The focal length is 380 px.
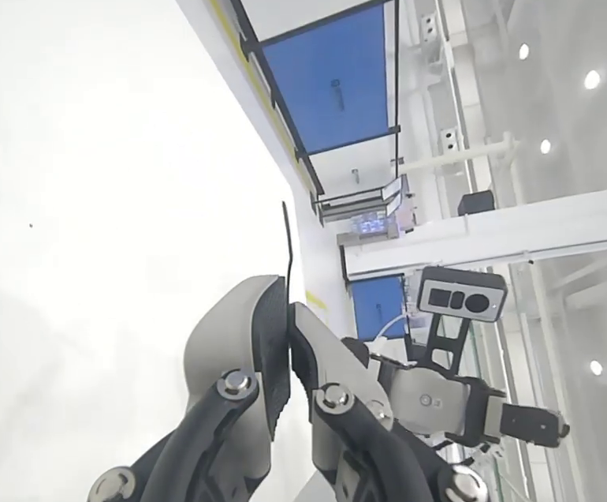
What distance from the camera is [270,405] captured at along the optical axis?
0.104m

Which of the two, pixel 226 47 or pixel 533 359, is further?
pixel 533 359

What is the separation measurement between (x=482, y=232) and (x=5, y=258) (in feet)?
12.588

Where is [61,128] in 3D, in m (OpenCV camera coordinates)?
(-0.146, -0.073, 0.218)

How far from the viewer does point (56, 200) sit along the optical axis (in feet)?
0.665

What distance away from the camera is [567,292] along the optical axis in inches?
168.85

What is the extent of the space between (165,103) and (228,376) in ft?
1.077

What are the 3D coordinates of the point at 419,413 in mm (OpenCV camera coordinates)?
(87, 121, 255)

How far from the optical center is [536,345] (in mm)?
4427

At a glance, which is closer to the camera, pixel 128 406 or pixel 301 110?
pixel 128 406

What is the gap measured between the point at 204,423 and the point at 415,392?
0.740 feet

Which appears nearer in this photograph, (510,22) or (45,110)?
(45,110)

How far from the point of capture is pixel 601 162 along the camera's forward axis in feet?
12.018

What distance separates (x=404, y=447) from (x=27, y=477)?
0.181 m

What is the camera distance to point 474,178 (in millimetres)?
4651

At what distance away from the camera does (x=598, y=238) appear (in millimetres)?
3113

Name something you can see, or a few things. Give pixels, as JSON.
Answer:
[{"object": "thin black zip tie", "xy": [291, 254]}]

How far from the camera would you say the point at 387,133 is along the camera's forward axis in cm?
331.8
